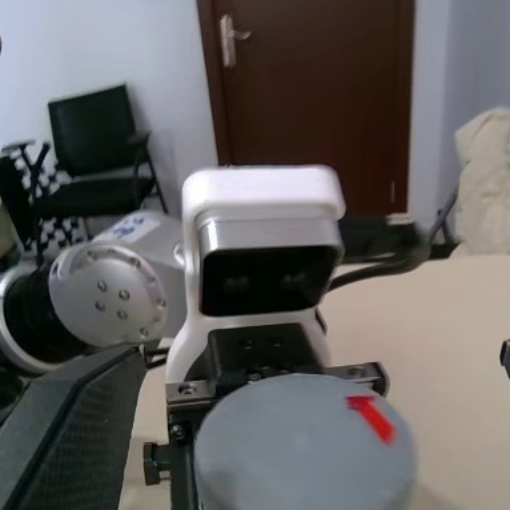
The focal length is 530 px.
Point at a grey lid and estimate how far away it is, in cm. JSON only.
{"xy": [298, 478], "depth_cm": 9.7}
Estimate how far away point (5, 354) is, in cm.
29.5
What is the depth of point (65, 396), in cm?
7.1
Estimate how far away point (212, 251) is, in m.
0.147
